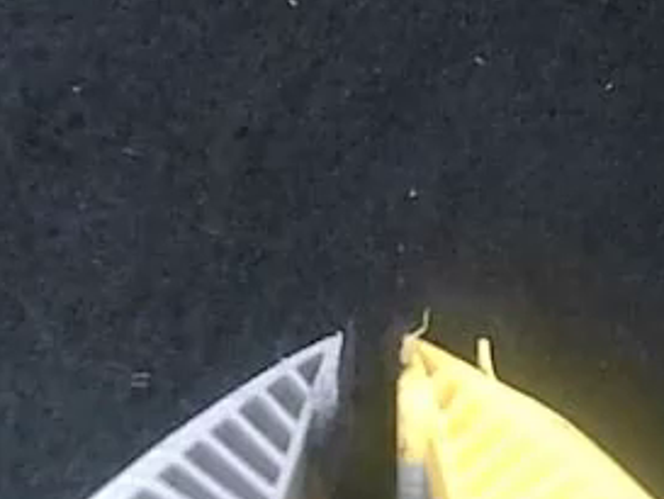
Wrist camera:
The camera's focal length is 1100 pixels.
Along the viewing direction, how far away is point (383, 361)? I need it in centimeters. Its depth is about 13.4 centimeters.
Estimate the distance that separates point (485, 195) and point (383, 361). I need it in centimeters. It comes to 2.4 centimeters.
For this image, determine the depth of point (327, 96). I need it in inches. Depth: 5.3 inches.
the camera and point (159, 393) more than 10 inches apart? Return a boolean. false
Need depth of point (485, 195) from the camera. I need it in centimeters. About 13.5 centimeters.
